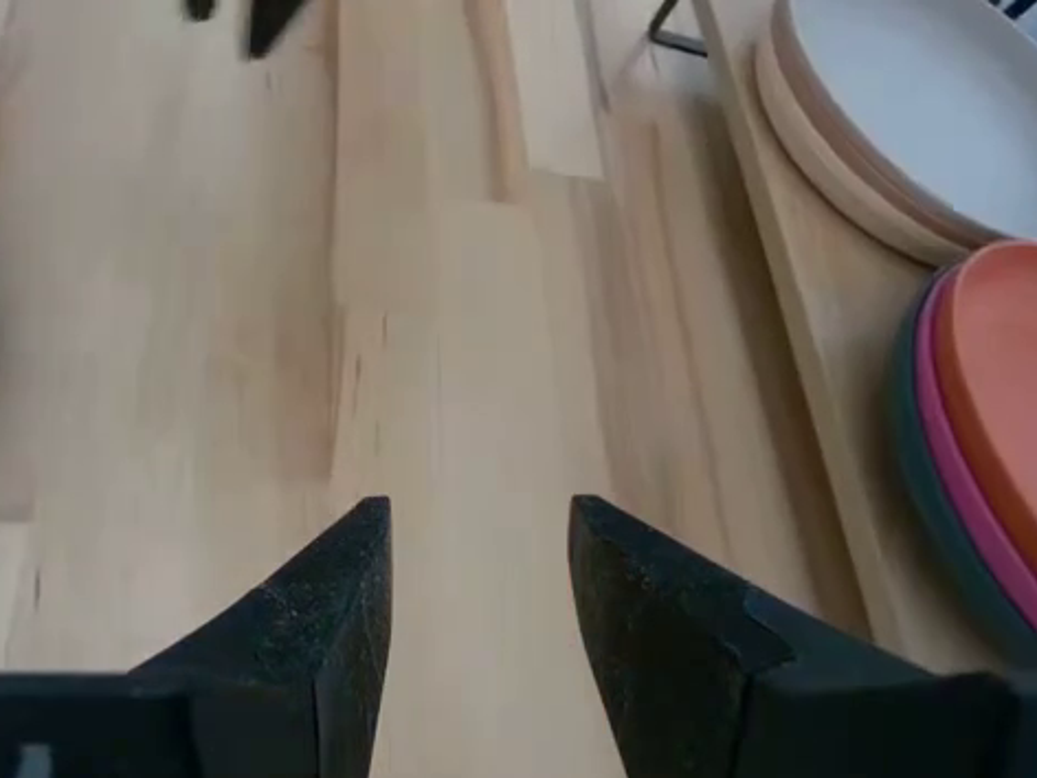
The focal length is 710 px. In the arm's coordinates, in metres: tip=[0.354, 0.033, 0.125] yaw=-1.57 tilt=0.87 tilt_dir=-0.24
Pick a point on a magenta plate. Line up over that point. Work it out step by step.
Magenta plate: pixel (948, 449)
Where the gripper would land: (338, 646)
Error right in the image: about 0.178 m
Error up in the image: about 0.056 m
Image right, in the arm's axes = (cos(yaw), sin(yaw)) = (cos(-1.57), sin(-1.57)) = (0.001, -1.000)
Image up, in the arm's axes = (-sin(yaw), cos(yaw)) = (1.000, 0.001)
Move = error right * image right + error up * image up = 0.178 * (0.001, -1.000) + 0.056 * (1.000, 0.001) = (0.056, -0.178) m
New position = tip + move = (0.354, 0.033) + (0.056, -0.178) = (0.410, -0.145) m
Distance to move = sqrt(0.056^2 + (-0.178)^2) = 0.187 m
Already lined up (within 0.02 m)? 0.187 >= 0.02, so no
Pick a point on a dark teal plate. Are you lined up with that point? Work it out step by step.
Dark teal plate: pixel (912, 478)
Where the gripper would land: (338, 646)
Error right in the image: about 0.181 m
Error up in the image: about 0.053 m
Image right, in the arm's axes = (cos(yaw), sin(yaw)) = (cos(-1.57), sin(-1.57)) = (0.001, -1.000)
Image up, in the arm's axes = (-sin(yaw), cos(yaw)) = (1.000, 0.001)
Move = error right * image right + error up * image up = 0.181 * (0.001, -1.000) + 0.053 * (1.000, 0.001) = (0.053, -0.181) m
New position = tip + move = (0.354, 0.033) + (0.053, -0.181) = (0.407, -0.148) m
Distance to move = sqrt(0.053^2 + (-0.181)^2) = 0.189 m
Lined up (within 0.02 m)? 0.189 >= 0.02, so no
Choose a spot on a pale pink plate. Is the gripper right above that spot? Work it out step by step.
Pale pink plate: pixel (816, 146)
Where the gripper would land: (338, 646)
Error right in the image: about 0.185 m
Error up in the image: about 0.206 m
Image right, in the arm's axes = (cos(yaw), sin(yaw)) = (cos(-1.57), sin(-1.57)) = (0.001, -1.000)
Image up, in the arm's axes = (-sin(yaw), cos(yaw)) = (1.000, 0.001)
Move = error right * image right + error up * image up = 0.185 * (0.001, -1.000) + 0.206 * (1.000, 0.001) = (0.206, -0.185) m
New position = tip + move = (0.354, 0.033) + (0.206, -0.185) = (0.560, -0.152) m
Distance to move = sqrt(0.206^2 + (-0.185)^2) = 0.277 m
Lined up (within 0.02 m)? 0.277 >= 0.02, so no
